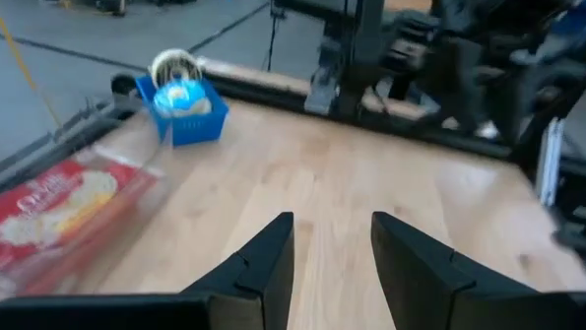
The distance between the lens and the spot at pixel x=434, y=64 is 0.276 m.
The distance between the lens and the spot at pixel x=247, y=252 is 0.075 m.
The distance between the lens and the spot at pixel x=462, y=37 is 0.260 m.
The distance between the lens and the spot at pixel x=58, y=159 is 0.415 m.
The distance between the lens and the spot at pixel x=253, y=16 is 4.212 m.
